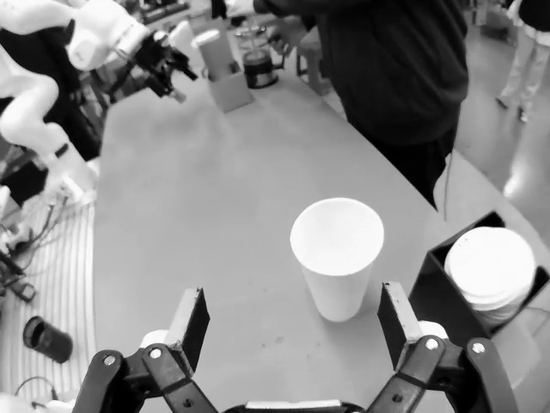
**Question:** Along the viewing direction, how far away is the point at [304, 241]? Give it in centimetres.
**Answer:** 31.8 centimetres

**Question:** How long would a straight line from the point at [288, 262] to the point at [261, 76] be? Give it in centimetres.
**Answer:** 57.8 centimetres

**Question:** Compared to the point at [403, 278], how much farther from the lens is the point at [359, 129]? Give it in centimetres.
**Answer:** 30.3 centimetres

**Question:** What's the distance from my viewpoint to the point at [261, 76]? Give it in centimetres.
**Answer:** 81.9 centimetres

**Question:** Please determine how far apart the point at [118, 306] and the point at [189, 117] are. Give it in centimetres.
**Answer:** 53.8 centimetres

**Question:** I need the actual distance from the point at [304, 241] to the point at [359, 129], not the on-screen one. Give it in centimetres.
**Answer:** 49.3 centimetres

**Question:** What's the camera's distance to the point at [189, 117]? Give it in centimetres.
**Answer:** 80.3 centimetres

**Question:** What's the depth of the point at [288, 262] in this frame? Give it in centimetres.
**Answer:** 46.7 centimetres

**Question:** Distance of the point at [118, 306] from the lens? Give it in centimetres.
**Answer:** 46.3 centimetres

